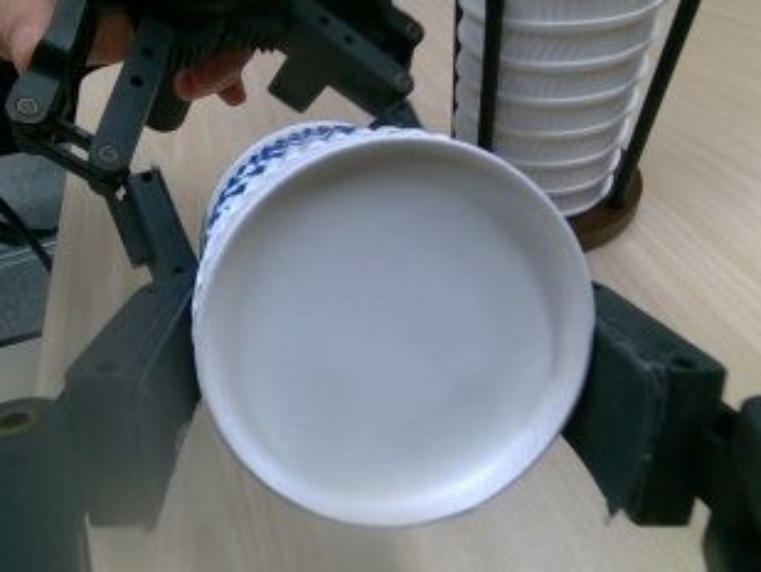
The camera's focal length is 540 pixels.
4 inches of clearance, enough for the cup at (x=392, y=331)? Yes
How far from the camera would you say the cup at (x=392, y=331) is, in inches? 3.0 inches
